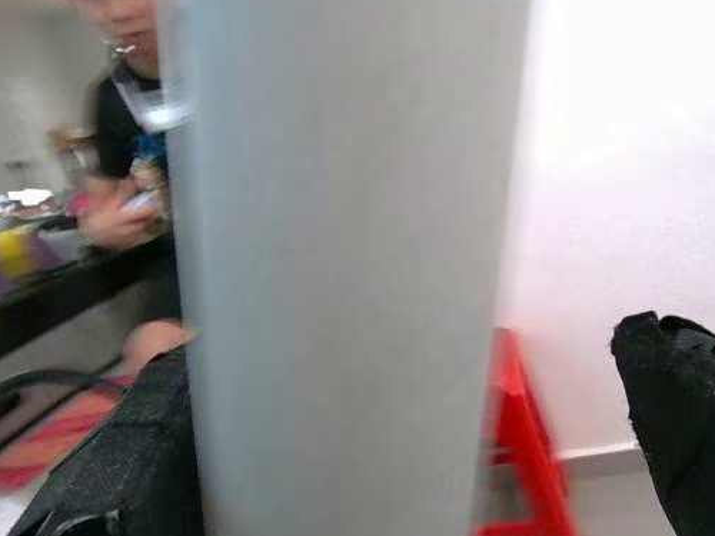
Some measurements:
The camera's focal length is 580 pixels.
The depth of the point at [236, 442] is 65 mm.
The point at [178, 515] and the point at [236, 442] are 13 mm apart.
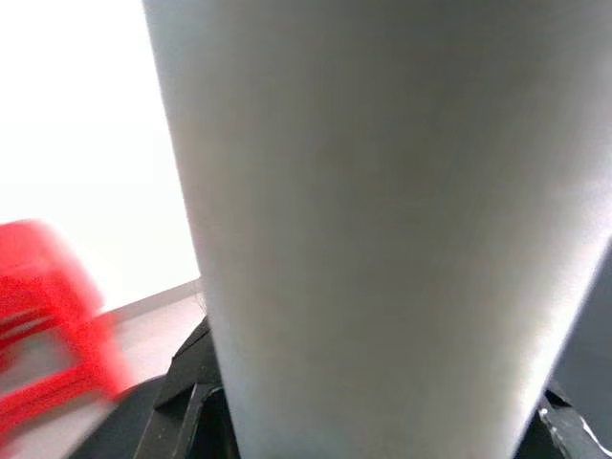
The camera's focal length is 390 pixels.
The depth of the leg at pixel [382, 229] is 44 mm.
The point at [398, 314] and the leg at pixel [382, 229] are 12 mm apart.
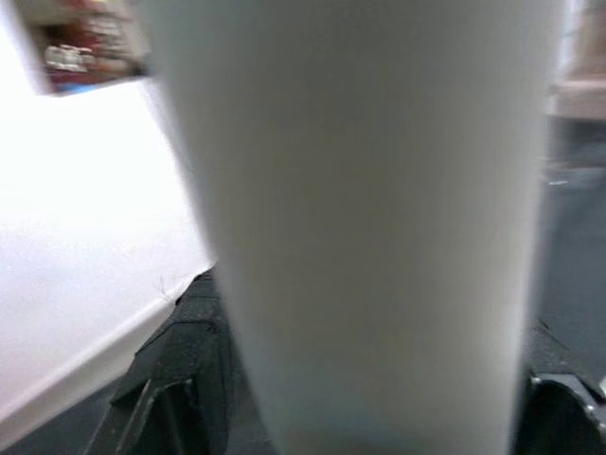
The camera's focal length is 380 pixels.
The depth of the point at [319, 190] is 44 mm.
The point at [530, 381] and the leg at pixel [369, 218] are 42 mm apart.
